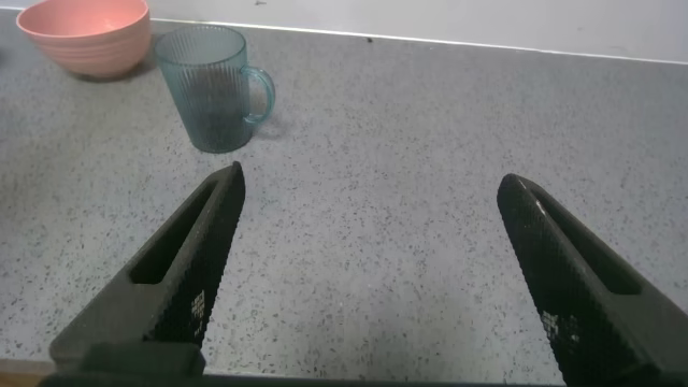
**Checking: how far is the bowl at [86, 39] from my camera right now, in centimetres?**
approx. 40.5 centimetres

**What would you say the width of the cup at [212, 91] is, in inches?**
approx. 3.6 inches

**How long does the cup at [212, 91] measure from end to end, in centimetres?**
approx. 13.3 centimetres

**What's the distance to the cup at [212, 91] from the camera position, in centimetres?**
approx. 32.9 centimetres

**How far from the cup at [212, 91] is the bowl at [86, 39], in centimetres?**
approx. 21.1 centimetres

